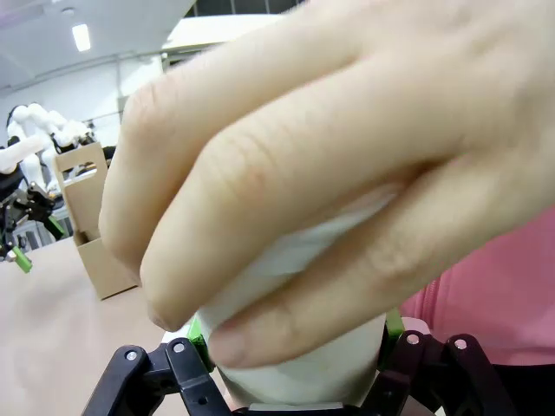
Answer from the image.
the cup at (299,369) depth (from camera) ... 8.6 centimetres
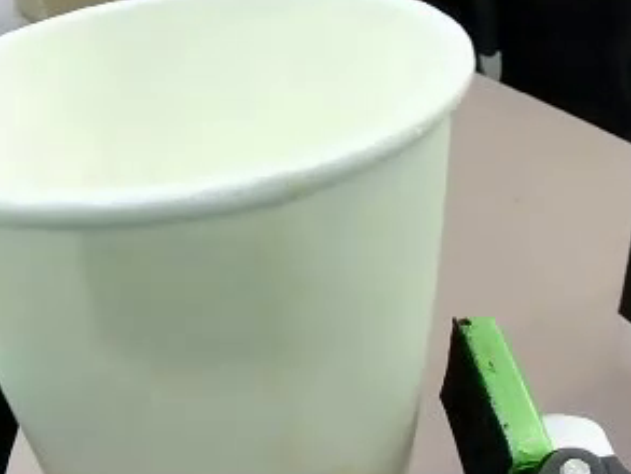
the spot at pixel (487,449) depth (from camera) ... 12.2 centimetres
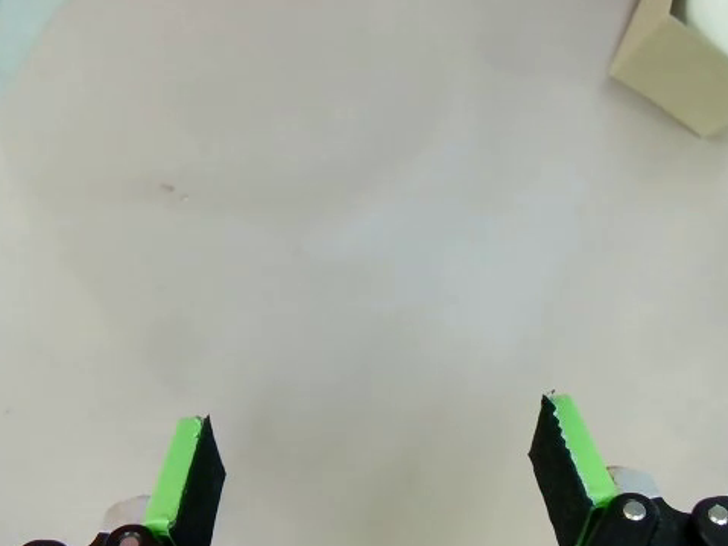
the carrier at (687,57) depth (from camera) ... 25.9 centimetres
